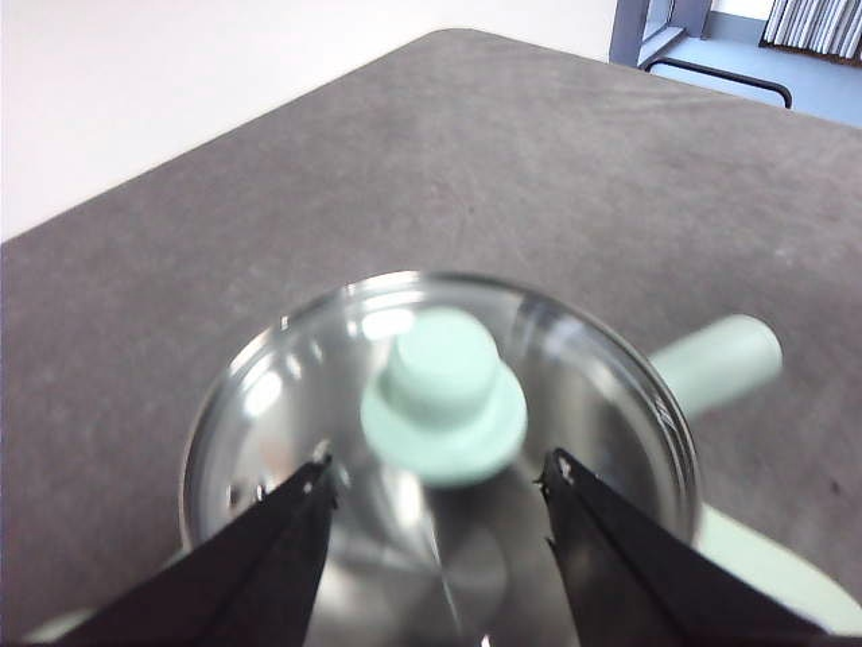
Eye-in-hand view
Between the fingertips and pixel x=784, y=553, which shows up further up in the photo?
The fingertips.
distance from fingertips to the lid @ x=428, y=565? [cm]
10.6 centimetres.
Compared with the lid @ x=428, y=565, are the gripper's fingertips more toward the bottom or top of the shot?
Top.
